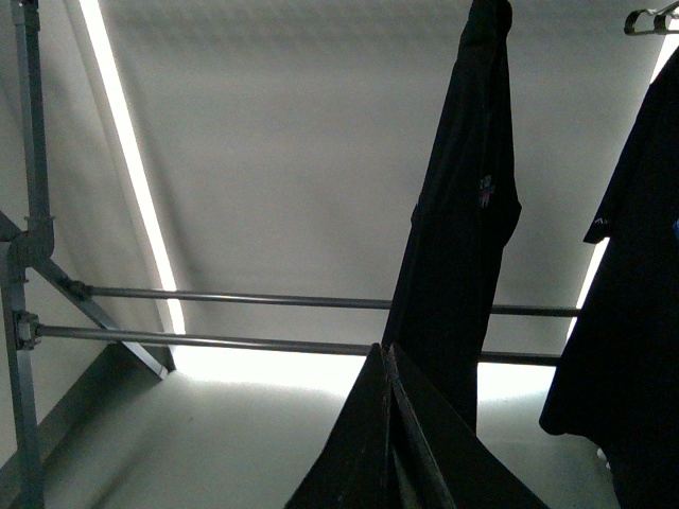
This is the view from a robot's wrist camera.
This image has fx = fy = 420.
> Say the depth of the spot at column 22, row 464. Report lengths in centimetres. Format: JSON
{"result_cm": 102.4}
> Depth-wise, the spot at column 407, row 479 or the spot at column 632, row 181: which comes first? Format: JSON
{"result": "spot at column 407, row 479"}
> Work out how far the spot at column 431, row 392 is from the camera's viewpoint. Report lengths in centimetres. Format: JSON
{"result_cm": 7.9}
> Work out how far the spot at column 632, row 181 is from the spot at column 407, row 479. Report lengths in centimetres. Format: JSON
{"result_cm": 73.5}
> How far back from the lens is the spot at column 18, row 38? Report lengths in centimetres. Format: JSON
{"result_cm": 83.3}
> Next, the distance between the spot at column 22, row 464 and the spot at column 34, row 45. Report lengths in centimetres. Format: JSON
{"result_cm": 96.8}
